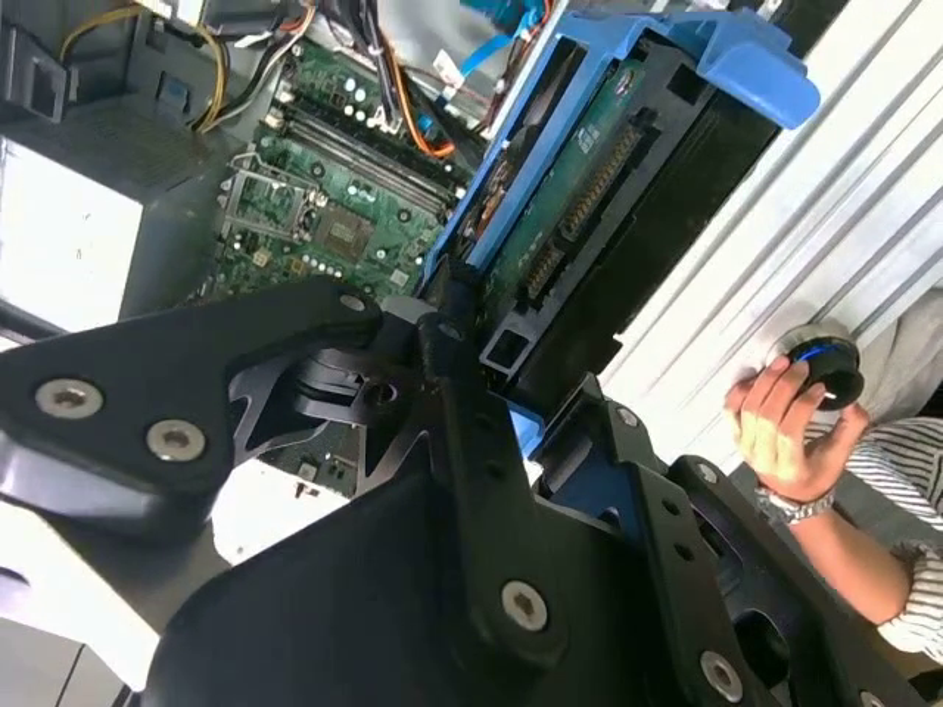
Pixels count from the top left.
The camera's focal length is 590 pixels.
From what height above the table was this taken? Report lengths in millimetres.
approximately 462 mm
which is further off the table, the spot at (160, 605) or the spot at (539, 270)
the spot at (160, 605)
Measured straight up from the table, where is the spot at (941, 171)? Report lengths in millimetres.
approximately 0 mm
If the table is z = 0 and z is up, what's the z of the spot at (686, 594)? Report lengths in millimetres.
approximately 411 mm
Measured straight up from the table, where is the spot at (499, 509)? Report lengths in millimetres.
approximately 408 mm
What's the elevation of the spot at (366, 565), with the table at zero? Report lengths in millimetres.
approximately 418 mm
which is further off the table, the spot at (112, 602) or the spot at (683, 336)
the spot at (112, 602)
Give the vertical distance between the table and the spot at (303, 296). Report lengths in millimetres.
approximately 370 mm
